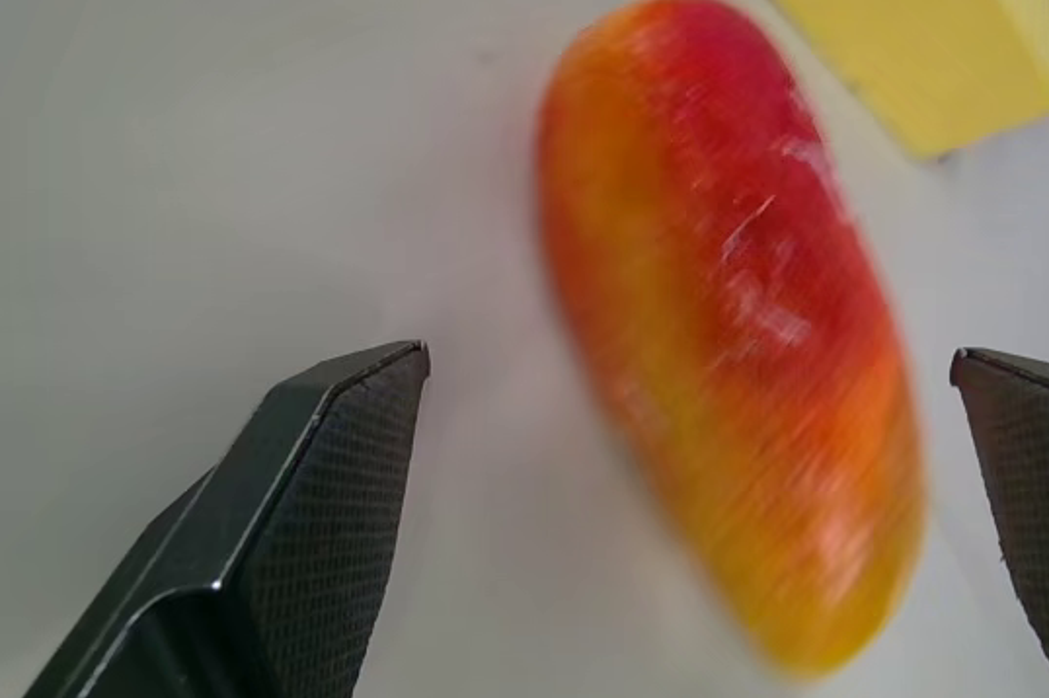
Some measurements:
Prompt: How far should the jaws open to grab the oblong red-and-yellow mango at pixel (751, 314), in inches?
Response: 2.0

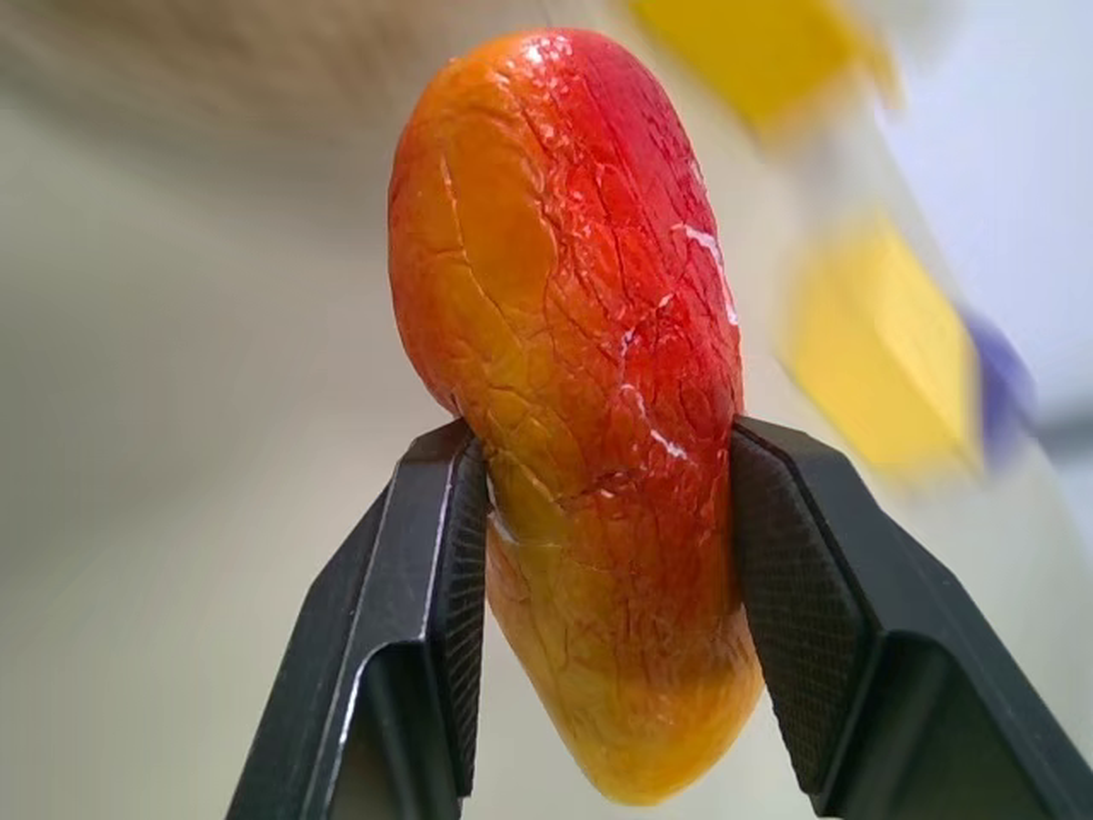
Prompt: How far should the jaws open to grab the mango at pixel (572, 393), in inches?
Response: 1.3

